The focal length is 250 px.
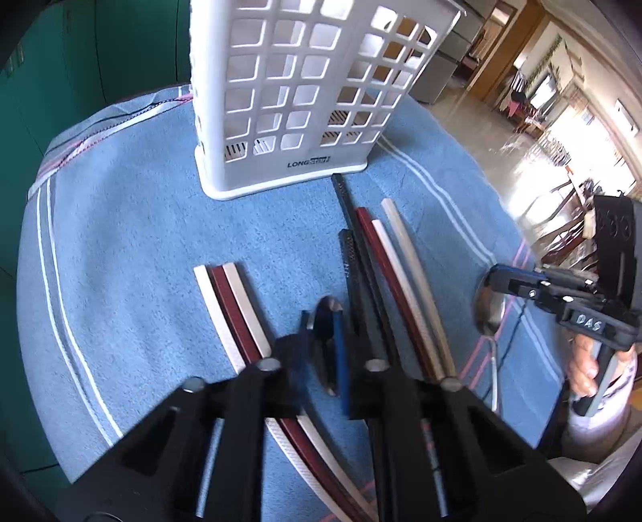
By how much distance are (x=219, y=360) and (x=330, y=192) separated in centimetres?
12.3

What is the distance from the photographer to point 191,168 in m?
0.14

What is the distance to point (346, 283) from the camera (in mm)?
136

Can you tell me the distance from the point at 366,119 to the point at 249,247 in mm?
117

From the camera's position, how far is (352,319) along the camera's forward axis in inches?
4.84

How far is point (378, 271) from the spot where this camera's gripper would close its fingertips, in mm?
45

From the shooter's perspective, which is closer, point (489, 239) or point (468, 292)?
point (468, 292)

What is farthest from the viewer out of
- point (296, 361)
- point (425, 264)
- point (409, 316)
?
point (425, 264)

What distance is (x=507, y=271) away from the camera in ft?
0.43

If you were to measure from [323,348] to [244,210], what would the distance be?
0.09 meters

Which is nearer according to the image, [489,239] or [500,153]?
[489,239]

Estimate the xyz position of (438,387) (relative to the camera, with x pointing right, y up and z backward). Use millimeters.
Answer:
(38, -43, -65)

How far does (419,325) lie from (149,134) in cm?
23.6

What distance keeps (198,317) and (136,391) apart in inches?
2.06

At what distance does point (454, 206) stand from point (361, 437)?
195 millimetres

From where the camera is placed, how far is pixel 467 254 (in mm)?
176

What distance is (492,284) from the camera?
14.5 cm

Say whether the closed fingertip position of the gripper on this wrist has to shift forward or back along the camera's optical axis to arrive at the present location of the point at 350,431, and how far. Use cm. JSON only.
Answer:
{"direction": "back", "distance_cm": 3.2}

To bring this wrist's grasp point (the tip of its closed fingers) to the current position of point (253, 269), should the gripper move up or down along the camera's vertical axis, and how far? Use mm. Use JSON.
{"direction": "up", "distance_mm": 27}

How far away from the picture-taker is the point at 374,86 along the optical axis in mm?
121

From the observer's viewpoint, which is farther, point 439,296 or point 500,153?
point 500,153

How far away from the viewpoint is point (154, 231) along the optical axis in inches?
4.58

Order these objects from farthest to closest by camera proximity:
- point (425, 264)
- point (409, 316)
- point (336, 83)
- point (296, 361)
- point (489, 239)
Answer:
point (489, 239), point (425, 264), point (409, 316), point (336, 83), point (296, 361)

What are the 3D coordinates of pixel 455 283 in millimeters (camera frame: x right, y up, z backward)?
(97, -20, -159)

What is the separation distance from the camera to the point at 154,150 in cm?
13.7

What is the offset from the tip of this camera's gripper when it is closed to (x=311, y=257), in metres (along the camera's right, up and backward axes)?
(-0.005, 0.034, -0.007)

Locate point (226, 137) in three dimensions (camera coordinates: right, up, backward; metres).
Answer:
(-0.050, 0.062, -0.112)
